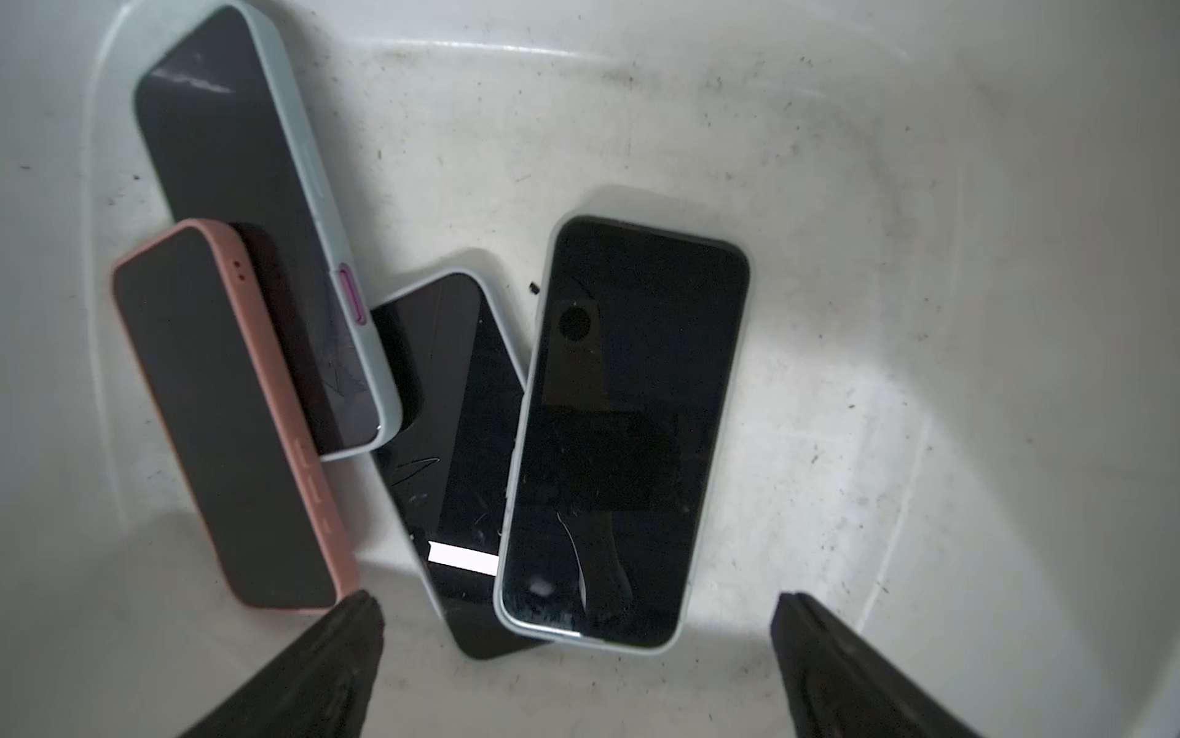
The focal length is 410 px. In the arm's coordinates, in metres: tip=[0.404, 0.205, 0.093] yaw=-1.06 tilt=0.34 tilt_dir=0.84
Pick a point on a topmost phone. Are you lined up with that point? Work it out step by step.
Topmost phone: at (620, 435)
Going straight down, the gripper lands at: (598, 491)
Offset right in the picture ≈ 0.008 m
Offset up in the picture ≈ 0.021 m
Picture right, in the arm's axes = (cos(yaw), sin(yaw)) = (cos(-1.06), sin(-1.06)) = (0.489, -0.872)
Picture up, in the arm's axes = (-sin(yaw), cos(yaw)) = (0.872, 0.489)
Move = offset right × picture right + offset up × picture up = 0.008 × (0.489, -0.872) + 0.021 × (0.872, 0.489) = (0.022, 0.003) m
Goal = tip + move = (0.404, 0.205) + (0.022, 0.003) = (0.426, 0.208) m
Distance to move = √(0.022² + 0.003²) = 0.022 m
Lined up (within 0.02 m)? 0.022 ≥ 0.02, so no
